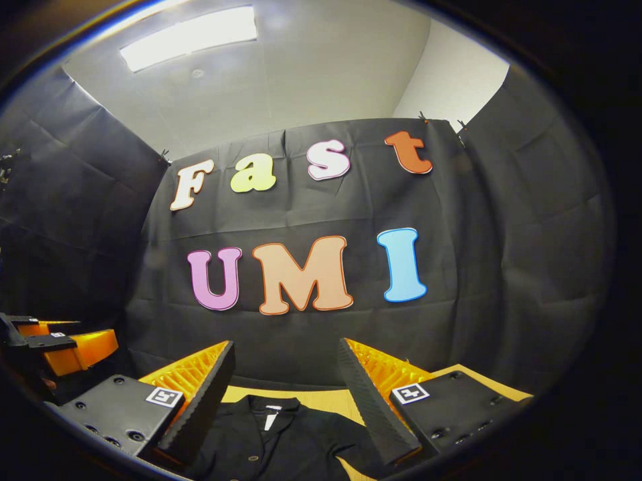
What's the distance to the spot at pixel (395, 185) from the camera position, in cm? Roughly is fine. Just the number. 86
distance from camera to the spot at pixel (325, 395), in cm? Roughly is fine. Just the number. 59
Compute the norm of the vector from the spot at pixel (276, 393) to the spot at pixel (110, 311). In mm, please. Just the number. 901
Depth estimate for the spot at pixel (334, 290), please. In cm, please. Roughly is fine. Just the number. 78
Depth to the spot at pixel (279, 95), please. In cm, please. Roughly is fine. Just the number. 148
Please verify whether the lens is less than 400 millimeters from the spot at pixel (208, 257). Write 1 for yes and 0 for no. 0
